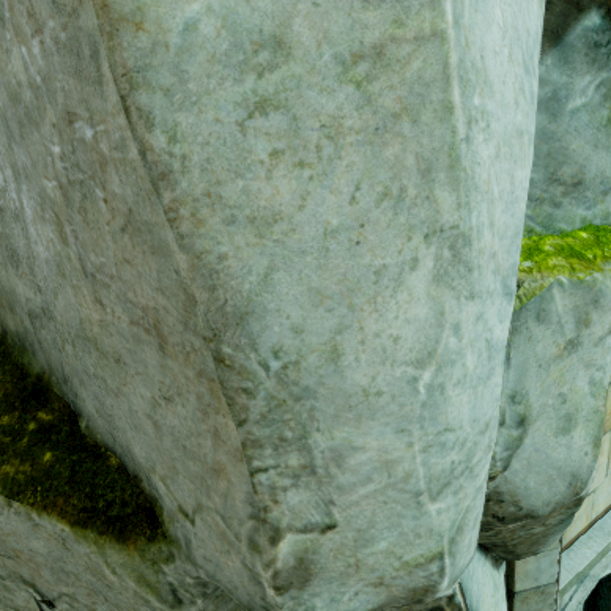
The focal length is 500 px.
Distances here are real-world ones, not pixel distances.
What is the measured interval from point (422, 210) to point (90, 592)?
8.07ft

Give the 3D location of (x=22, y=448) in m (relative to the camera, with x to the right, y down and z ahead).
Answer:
(-1.44, 0.72, 2.50)

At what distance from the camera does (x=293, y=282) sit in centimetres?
136

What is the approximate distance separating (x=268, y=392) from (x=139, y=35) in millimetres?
991

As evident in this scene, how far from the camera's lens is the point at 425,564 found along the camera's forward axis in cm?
173

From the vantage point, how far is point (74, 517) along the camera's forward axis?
88.4 inches

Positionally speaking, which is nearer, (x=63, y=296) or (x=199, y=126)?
(x=199, y=126)

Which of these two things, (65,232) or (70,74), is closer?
(70,74)

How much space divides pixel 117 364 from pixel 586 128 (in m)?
2.41

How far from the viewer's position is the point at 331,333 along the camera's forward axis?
1.41 meters

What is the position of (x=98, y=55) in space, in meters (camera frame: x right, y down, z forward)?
(-0.52, -0.63, 1.21)

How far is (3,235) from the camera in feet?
8.13

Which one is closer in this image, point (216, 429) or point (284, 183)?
point (284, 183)

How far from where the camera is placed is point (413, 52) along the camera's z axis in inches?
49.9

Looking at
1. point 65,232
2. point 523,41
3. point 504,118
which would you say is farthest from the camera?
point 65,232

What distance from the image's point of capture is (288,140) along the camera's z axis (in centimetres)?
127

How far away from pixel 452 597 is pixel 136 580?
1640 mm

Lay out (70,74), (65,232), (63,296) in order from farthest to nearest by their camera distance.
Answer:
1. (63,296)
2. (65,232)
3. (70,74)

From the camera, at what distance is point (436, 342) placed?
1.46m

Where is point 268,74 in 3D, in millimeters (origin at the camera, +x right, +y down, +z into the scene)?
(-95, -579, 1227)

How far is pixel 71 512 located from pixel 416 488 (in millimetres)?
1582

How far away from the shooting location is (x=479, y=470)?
5.78 feet

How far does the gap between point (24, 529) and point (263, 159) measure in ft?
7.28
